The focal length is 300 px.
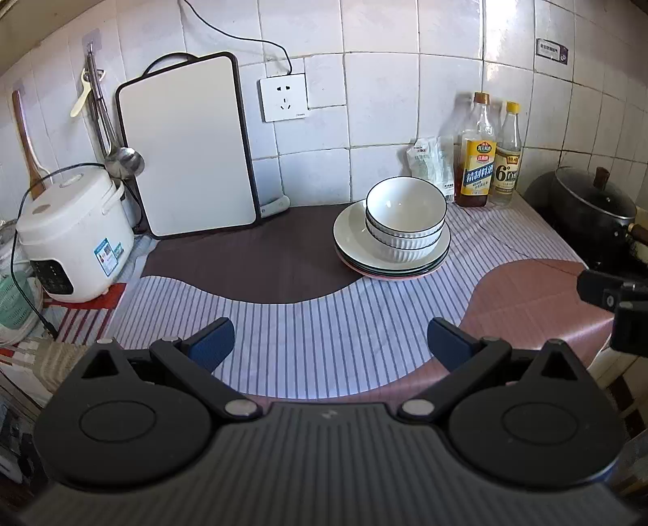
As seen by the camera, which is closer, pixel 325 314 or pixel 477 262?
pixel 325 314

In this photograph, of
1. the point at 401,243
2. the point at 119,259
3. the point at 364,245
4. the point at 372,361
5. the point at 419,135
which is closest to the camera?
the point at 372,361

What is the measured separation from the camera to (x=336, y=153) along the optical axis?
0.618 m

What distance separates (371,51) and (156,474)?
626mm

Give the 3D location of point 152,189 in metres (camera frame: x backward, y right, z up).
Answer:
(-0.566, -0.376, 0.136)

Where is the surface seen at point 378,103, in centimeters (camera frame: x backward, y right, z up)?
(-55.3, 10.4, 30.1)

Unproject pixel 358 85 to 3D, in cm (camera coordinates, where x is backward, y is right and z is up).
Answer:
(-52.6, 6.2, 32.7)

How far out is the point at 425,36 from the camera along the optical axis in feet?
1.504

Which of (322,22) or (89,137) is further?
(89,137)

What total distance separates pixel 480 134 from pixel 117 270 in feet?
2.665

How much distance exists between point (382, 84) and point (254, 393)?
57.8cm

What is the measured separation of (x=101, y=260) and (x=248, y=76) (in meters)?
0.452

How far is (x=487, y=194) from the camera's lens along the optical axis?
2.035ft

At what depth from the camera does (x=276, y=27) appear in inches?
17.24

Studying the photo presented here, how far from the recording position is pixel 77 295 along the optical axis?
0.437 metres

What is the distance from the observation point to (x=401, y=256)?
0.428 m

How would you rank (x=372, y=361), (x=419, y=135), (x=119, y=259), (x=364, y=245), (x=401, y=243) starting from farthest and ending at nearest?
(x=419, y=135) → (x=119, y=259) → (x=364, y=245) → (x=401, y=243) → (x=372, y=361)

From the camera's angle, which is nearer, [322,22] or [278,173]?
[322,22]

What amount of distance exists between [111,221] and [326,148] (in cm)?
47.4

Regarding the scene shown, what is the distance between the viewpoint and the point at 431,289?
0.455 metres

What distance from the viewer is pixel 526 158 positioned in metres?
0.636

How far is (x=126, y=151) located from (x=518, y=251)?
807 millimetres

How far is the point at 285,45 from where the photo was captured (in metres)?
0.463
